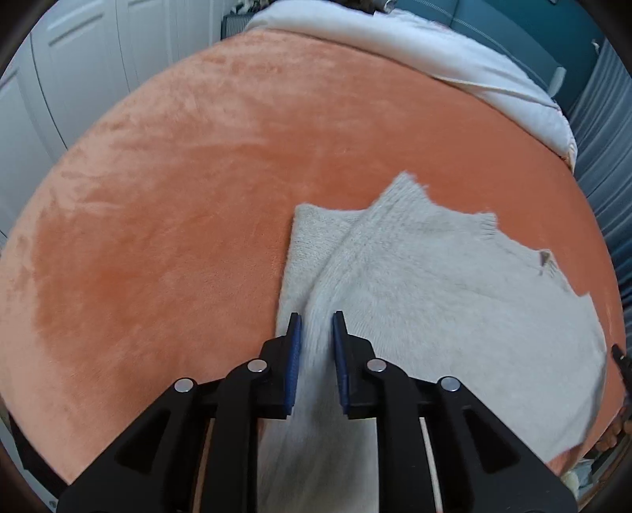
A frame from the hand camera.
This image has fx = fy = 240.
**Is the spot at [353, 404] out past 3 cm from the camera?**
Yes.

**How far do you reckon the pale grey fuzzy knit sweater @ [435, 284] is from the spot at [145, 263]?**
Approximately 20.7 cm.

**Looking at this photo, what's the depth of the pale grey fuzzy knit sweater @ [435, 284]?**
Approximately 16.4 cm.

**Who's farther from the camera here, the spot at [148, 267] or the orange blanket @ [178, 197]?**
The orange blanket @ [178, 197].

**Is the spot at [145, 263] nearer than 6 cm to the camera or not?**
No.

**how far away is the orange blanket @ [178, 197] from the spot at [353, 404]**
Approximately 19.0 cm.

